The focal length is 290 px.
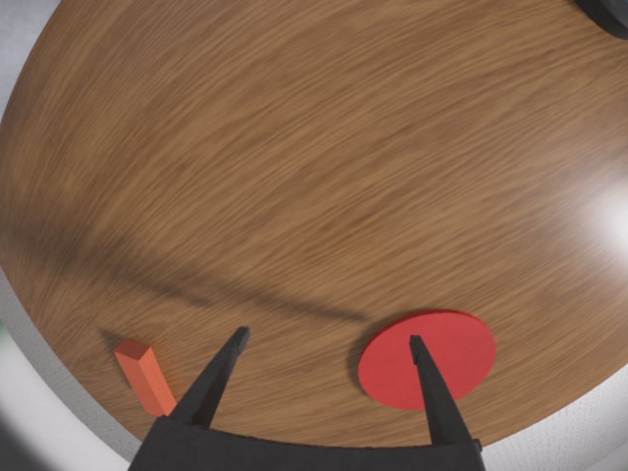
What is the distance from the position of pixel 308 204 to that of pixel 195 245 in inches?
2.66

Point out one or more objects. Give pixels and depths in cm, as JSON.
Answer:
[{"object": "coaster", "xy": [445, 341], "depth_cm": 14.4}, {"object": "block", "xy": [145, 377], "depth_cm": 18.0}]

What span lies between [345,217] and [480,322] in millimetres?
95

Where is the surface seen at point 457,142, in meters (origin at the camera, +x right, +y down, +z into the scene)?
(0.062, -0.041, 0.112)

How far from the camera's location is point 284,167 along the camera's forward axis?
12.8 centimetres

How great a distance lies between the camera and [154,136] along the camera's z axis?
0.435 ft

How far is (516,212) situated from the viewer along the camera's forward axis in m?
0.12

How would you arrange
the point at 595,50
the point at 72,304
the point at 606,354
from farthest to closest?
the point at 72,304, the point at 606,354, the point at 595,50

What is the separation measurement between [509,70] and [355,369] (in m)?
0.18

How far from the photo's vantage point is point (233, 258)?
0.15 metres

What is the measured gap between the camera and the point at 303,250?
0.14 m

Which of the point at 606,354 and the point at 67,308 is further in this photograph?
the point at 67,308

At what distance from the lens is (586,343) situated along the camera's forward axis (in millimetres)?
135

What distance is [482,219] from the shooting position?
12.1 centimetres

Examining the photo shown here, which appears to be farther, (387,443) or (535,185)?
(387,443)

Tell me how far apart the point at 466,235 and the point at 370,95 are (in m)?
0.08

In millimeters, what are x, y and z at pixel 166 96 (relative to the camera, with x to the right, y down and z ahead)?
(-77, -69, 124)

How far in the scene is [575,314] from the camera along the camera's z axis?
5.09 inches
